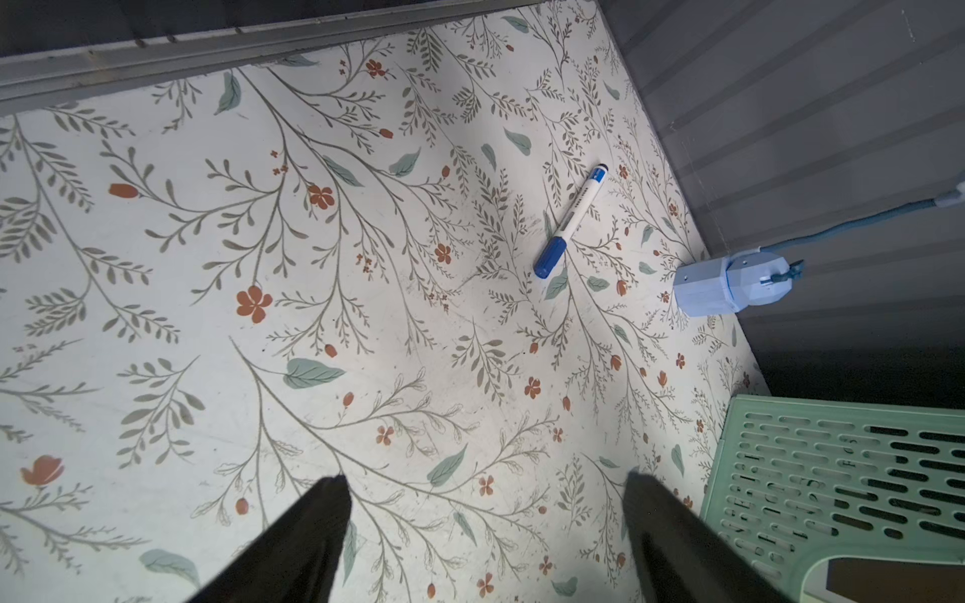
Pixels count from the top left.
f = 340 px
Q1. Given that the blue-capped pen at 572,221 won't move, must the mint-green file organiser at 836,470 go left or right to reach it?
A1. left

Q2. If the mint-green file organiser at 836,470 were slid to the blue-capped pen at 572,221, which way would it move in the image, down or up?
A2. up

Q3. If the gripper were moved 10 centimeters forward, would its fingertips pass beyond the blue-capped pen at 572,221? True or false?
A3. false

